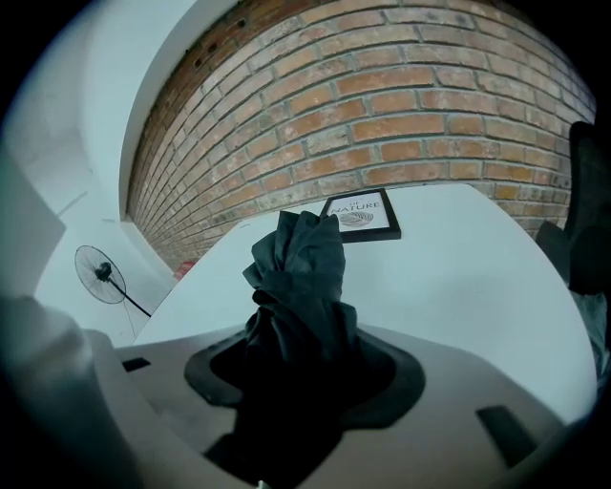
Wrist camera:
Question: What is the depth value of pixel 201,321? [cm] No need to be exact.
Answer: Depth: 20 centimetres.

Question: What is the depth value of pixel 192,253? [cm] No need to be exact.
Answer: Depth: 100 centimetres.

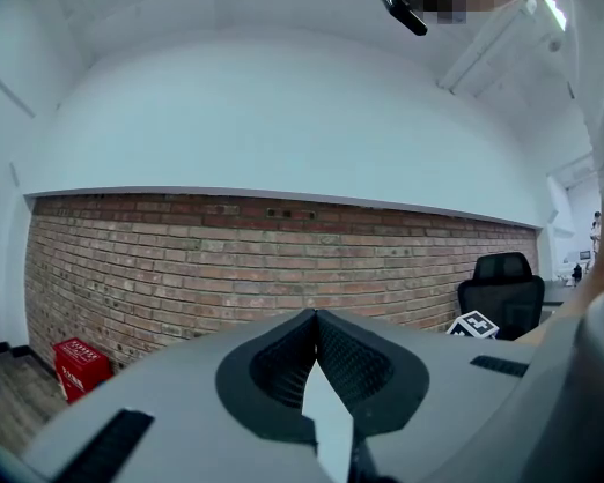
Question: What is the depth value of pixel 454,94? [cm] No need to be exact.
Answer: Depth: 103 centimetres.

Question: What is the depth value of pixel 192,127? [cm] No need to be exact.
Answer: Depth: 66 centimetres.

